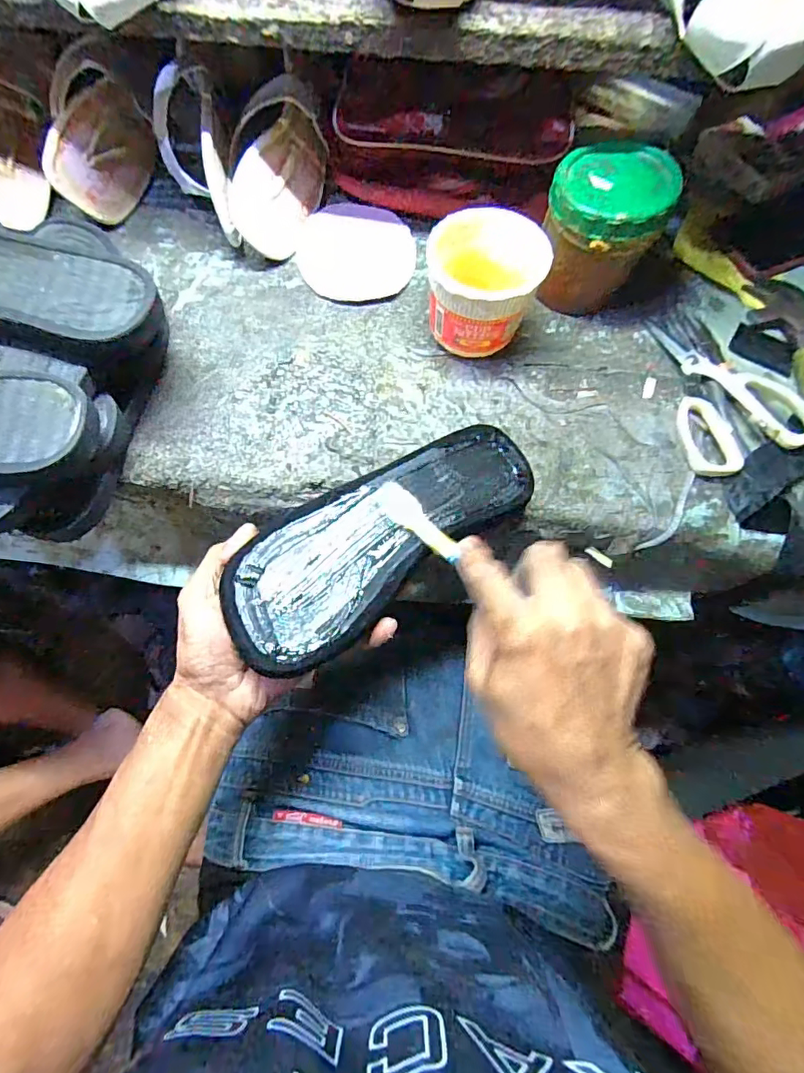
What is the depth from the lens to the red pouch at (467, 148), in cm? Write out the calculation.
Edge pixels: (331, 128), (573, 145)
Real size across the view: about 23.3 cm
Size in pixels = sqrt((573 - 331)^2 + (145 - 128)^2) = 243 px
Focal length: about 510 px
Depth = focal length * real size / size in pixels = 510 * 23.3 / 243 = 48.9 cm
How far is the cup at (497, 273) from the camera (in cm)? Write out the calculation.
Edge pixels: (488, 206), (488, 357)
Real size across the view: about 12.5 cm
Size in pixels = 357 - 206 = 151 px
Depth = focal length * real size / size in pixels = 510 * 12.5 / 151 = 42.2 cm
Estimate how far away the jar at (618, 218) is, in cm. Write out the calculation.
Edge pixels: (598, 143), (598, 310)
Real size across the view: about 14.2 cm
Size in pixels = 310 - 143 = 167 px
Depth = focal length * real size / size in pixels = 510 * 14.2 / 167 = 43.4 cm
